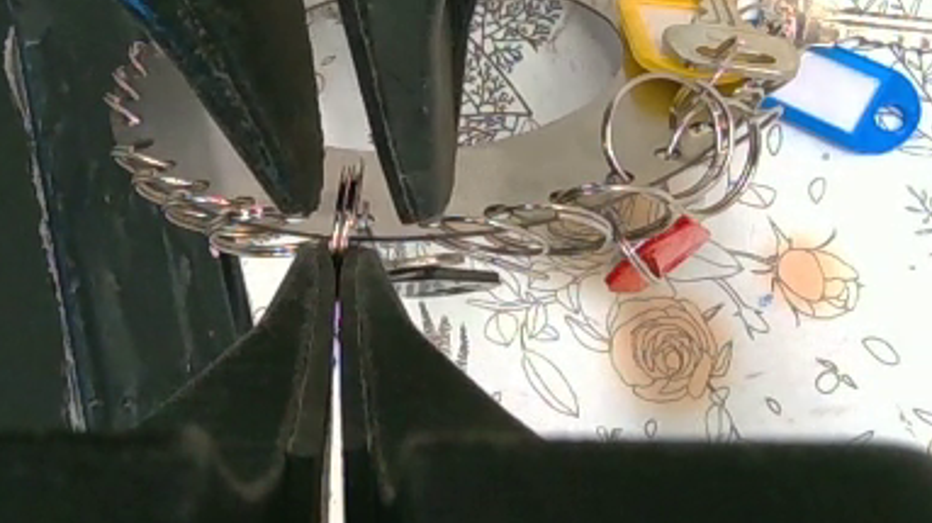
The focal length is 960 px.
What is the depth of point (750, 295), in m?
0.233
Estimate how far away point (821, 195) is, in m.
0.230
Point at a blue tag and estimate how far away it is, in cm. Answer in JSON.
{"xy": [852, 103], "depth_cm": 22.7}
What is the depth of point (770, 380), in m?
0.229
